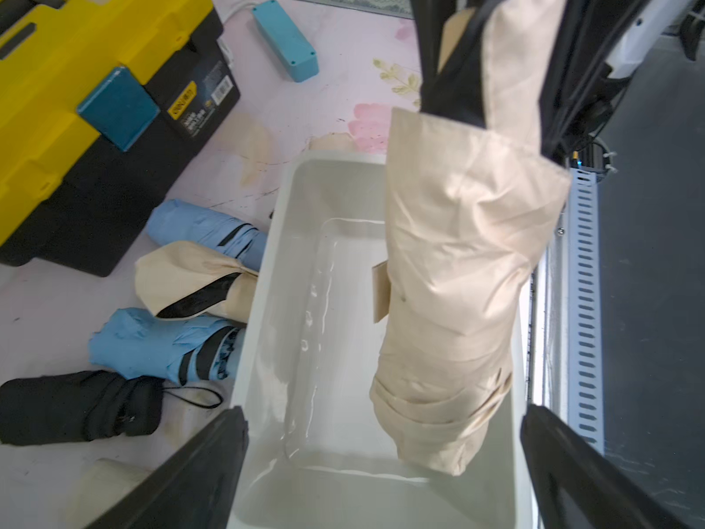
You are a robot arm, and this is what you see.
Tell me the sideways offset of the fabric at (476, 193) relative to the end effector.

Best guess: 2.6 centimetres to the right.

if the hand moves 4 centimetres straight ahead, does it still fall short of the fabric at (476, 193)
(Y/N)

N

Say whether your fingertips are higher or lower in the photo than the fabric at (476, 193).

The fingertips are lower in the photo.

